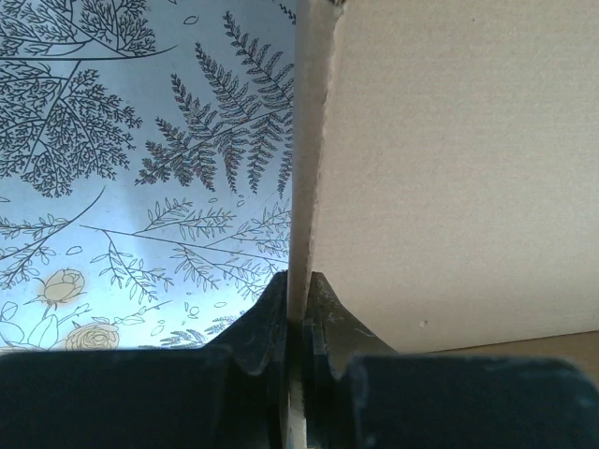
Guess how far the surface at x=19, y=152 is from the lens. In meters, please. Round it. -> about 0.17m
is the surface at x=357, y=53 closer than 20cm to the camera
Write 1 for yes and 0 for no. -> 1
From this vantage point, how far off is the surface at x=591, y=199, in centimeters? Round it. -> about 17cm
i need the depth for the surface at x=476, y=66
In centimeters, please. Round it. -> about 13cm
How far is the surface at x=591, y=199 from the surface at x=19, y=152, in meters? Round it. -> about 0.24m
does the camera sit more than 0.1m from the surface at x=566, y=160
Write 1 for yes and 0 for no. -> 1
